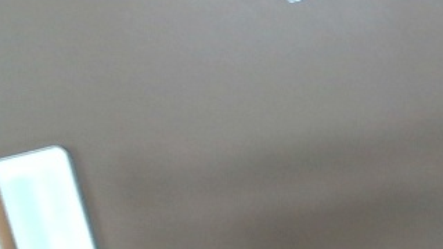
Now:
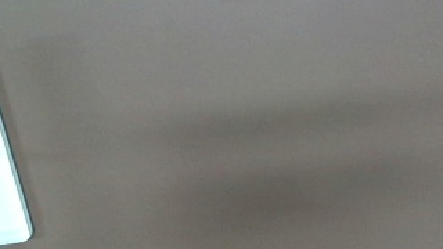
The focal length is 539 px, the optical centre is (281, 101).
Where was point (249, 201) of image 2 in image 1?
out of view
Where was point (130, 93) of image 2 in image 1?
[215, 198]
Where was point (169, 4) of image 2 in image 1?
[249, 111]
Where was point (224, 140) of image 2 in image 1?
[310, 239]
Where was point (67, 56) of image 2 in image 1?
[153, 166]
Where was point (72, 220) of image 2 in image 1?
out of view
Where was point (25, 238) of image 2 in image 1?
out of view
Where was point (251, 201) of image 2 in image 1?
out of view
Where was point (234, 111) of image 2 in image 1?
[318, 209]
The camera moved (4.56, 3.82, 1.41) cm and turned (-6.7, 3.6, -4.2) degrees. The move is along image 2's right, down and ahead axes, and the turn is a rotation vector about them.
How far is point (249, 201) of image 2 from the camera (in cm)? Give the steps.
Same point in image 1: out of view, so can't triangulate
Depth ≈ 57.8 cm
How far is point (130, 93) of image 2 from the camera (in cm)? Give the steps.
Same point in image 1: (215, 198)
Lens distortion: small
Without the rotation = (215, 198) rotated by (6.7, -3.6, 4.2) degrees = (177, 128)
Parallax in x = 177 − 130 = 47 px
Pixels from centre = 177 − 281 = -104 px
Depth = (focal length × move right − pixels from centre × move ahead) / parallax = (539 × 4.56 − (-104) × 1.41) / 47 = (2457.84 − (-146.64)) / 47 = 2604.48 / 47 = 55.4 cm
